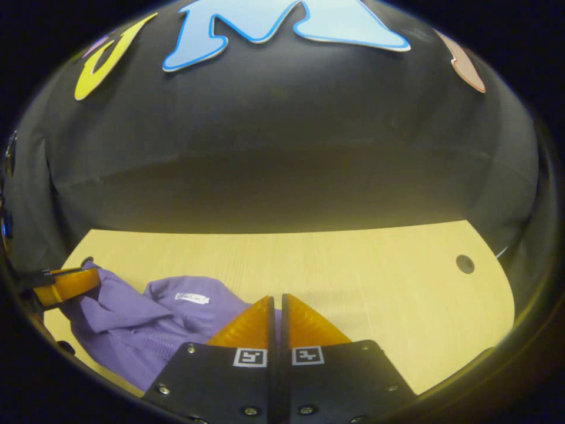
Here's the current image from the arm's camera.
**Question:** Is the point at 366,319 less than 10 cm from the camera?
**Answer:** nope

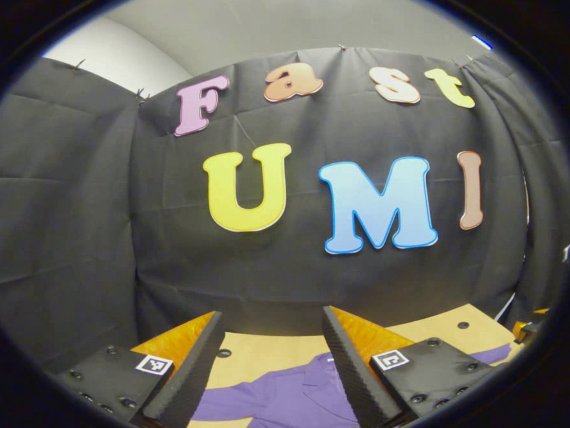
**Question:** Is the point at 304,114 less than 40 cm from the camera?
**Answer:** nope

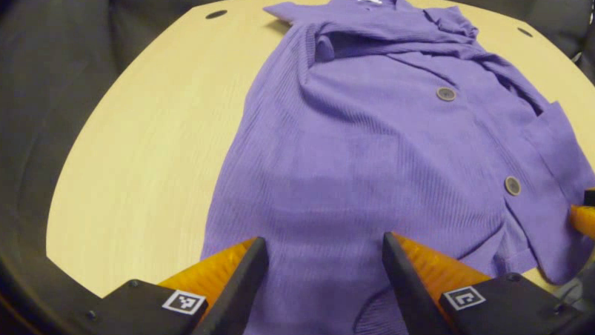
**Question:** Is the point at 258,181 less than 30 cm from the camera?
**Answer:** yep

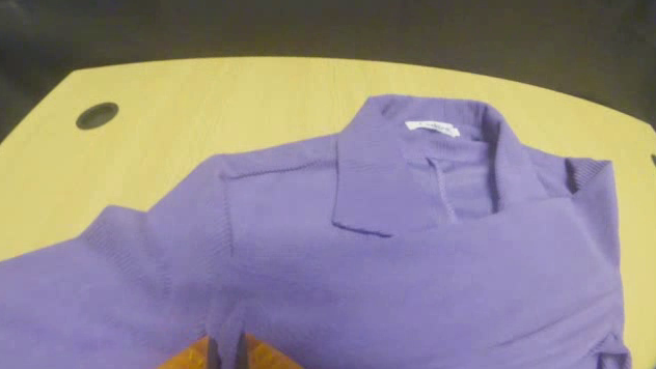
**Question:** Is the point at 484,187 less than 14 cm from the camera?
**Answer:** nope

